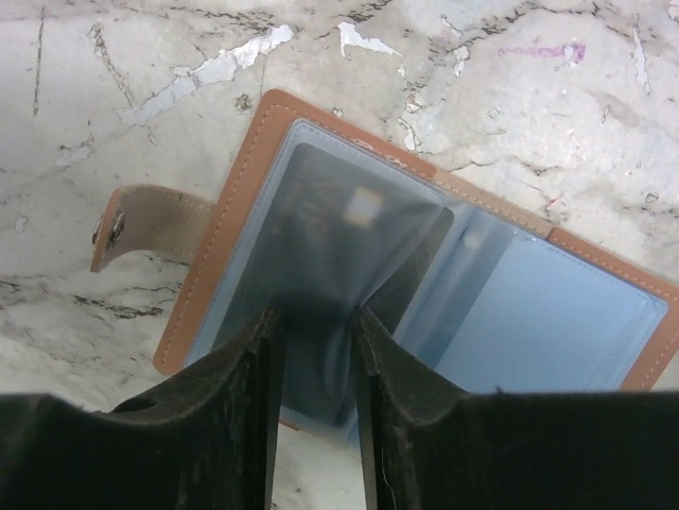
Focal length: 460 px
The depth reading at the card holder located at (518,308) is 6 in.
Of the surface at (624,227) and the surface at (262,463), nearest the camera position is the surface at (262,463).
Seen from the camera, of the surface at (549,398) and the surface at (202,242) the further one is the surface at (202,242).
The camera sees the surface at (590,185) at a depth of 6 in.
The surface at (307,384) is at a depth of 6 in.
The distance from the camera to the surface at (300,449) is 7 in.
